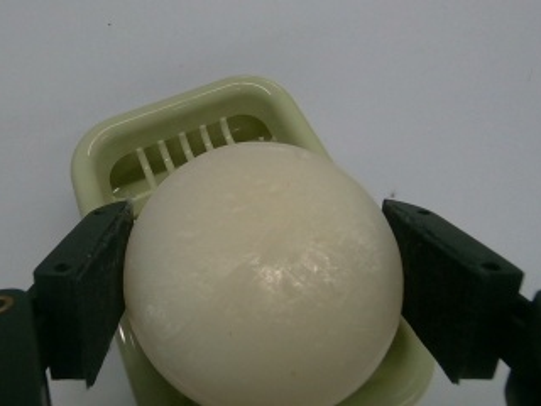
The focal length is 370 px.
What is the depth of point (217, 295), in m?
0.07
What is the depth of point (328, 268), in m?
0.07
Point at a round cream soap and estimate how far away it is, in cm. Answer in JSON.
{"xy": [264, 271], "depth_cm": 7.3}
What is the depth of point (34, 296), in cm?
6.7
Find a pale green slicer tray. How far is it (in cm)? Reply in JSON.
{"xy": [239, 110], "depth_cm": 14.4}
